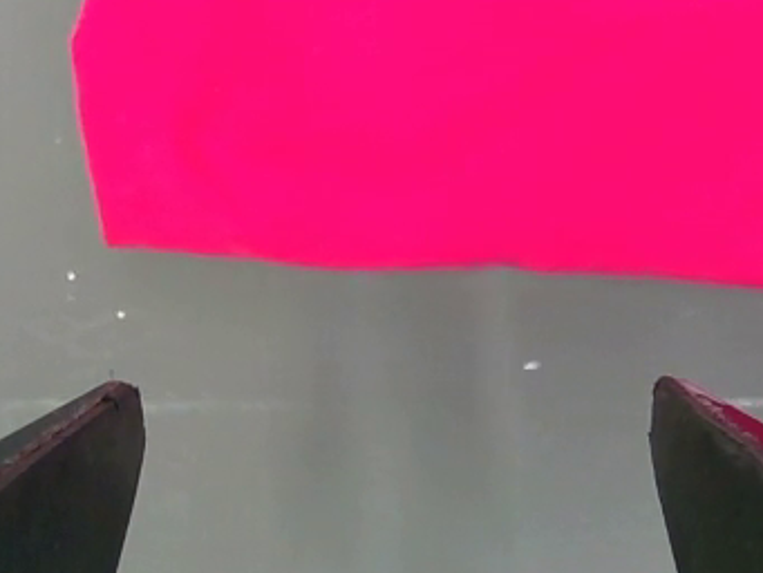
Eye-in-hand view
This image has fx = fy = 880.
(1) I need to line up with the pink cloth at (578, 10). How far sideways (cm)? No need to be exact. Use a full sentence.
Solution: The left/right displacement of the pink cloth at (578, 10) relative to the tool tip is 5 cm to the right.
(2) If we only count the gripper's forward direction, how far is the pink cloth at (578, 10) from the fingertips (cm)? No need to be exact. Use a full sentence.
Solution: The forward offset of the pink cloth at (578, 10) from the gripper's fingertips along the gripper's axis is 14 cm.
